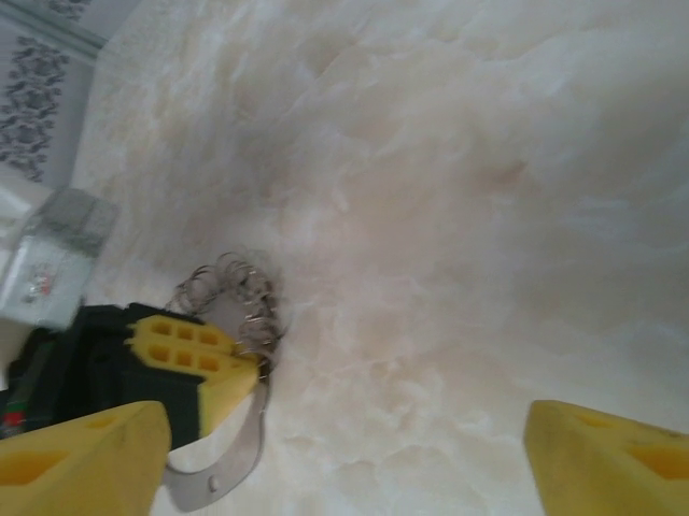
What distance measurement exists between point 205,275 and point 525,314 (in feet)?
0.734

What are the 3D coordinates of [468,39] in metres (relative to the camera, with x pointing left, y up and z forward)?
(-0.051, 0.093, 0.174)

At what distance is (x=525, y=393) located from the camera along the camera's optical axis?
5.25 inches

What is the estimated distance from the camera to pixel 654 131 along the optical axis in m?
0.121

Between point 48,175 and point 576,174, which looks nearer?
point 576,174

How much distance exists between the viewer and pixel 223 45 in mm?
348

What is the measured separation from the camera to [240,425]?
23.6cm

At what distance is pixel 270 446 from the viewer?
215mm

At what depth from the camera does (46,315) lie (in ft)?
0.493

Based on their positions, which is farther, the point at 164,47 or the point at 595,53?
the point at 164,47

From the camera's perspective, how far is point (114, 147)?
52.8cm

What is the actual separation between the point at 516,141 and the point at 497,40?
45mm

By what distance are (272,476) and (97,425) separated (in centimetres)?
15.1

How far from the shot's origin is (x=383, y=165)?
19.5cm

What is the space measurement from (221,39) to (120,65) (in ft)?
1.066

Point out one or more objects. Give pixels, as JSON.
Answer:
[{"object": "keyring", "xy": [231, 301]}]

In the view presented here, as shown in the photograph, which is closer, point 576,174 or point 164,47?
point 576,174

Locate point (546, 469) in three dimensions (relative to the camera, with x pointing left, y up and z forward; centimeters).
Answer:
(-4.1, -4.2, 8.5)
